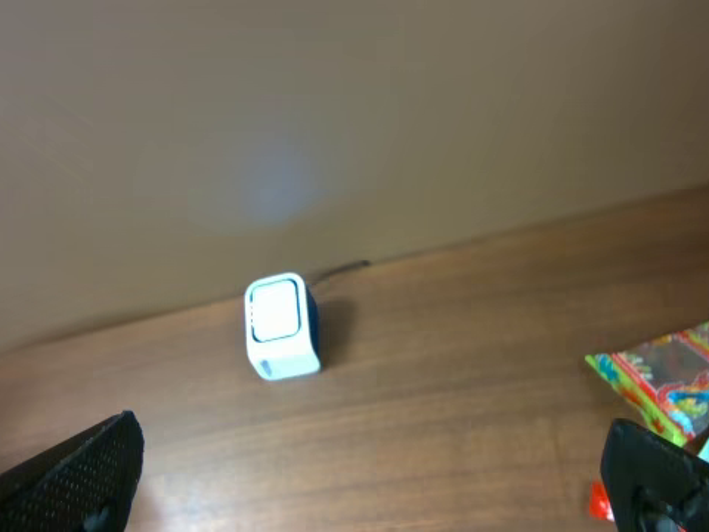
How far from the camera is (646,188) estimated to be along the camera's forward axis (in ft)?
2.151

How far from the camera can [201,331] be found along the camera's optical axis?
783 millimetres

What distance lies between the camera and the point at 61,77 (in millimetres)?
513

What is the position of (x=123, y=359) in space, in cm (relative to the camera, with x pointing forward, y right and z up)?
(79.7, -37.8, -15.4)

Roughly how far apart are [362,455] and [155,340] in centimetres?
42.4

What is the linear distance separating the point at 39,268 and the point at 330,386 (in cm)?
48.2

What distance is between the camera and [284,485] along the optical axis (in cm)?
57.3

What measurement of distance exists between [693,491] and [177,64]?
55.3cm

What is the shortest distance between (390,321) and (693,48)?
484 millimetres

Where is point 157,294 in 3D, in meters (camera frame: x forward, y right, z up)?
(0.794, -0.321, -0.047)

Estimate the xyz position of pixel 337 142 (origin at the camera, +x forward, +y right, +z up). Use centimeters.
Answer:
(58.8, -2.0, 15.1)

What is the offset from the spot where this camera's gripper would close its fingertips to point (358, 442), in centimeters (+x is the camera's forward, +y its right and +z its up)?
(48.4, 0.2, -17.8)

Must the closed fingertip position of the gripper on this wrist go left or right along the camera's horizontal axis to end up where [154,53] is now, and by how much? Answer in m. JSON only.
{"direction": "left", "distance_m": 0.208}

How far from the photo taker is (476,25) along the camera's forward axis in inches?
19.04

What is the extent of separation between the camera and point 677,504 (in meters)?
0.071

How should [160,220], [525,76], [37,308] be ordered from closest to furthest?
1. [525,76]
2. [160,220]
3. [37,308]

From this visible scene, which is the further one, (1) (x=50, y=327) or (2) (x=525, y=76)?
(1) (x=50, y=327)

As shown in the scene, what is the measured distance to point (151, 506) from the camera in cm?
60.9

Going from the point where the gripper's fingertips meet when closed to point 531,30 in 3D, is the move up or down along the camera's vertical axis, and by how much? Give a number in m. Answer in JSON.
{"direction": "up", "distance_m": 0.280}

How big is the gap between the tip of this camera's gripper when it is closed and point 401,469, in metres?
0.492

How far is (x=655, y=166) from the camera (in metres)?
0.627

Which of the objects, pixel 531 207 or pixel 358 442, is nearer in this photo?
pixel 358 442

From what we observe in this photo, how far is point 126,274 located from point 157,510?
13.64 inches

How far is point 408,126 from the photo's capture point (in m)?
0.573

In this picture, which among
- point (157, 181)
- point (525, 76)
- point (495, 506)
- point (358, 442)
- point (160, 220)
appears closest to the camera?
point (495, 506)

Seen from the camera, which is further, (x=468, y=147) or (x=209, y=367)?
(x=209, y=367)

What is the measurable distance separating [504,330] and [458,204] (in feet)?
0.606
